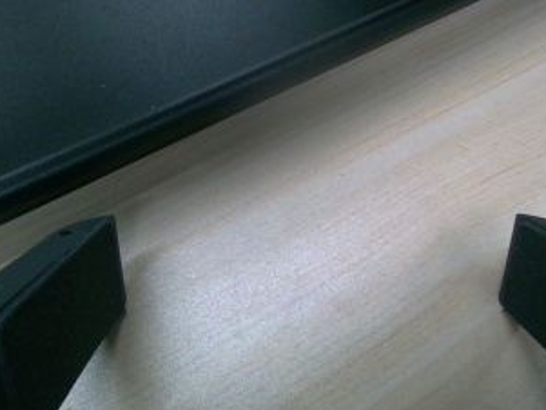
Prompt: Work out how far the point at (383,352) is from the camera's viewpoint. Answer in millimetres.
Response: About 111 millimetres.

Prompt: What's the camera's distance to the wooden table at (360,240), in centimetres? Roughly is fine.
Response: About 12 centimetres.

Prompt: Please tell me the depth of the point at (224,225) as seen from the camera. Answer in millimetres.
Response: About 128 millimetres.

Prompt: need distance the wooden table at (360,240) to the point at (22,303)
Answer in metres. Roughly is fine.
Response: About 0.09 metres.

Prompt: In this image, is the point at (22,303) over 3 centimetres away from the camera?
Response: Yes.

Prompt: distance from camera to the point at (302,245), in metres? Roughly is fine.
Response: About 0.12 metres.

